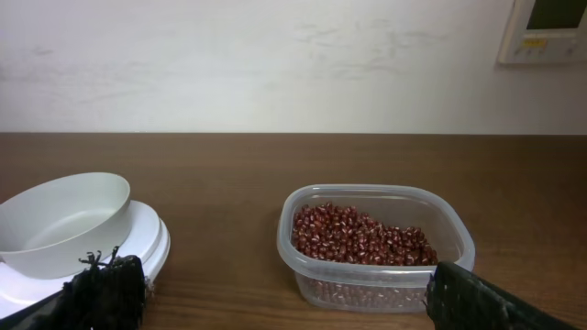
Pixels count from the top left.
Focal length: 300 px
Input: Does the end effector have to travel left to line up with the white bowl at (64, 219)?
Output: yes
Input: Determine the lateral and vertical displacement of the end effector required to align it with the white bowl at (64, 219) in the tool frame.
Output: 25.0 cm left / 11.8 cm down
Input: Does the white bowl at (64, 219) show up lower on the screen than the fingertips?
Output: no
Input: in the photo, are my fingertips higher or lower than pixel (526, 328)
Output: higher
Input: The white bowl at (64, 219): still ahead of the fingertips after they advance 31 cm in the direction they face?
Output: no
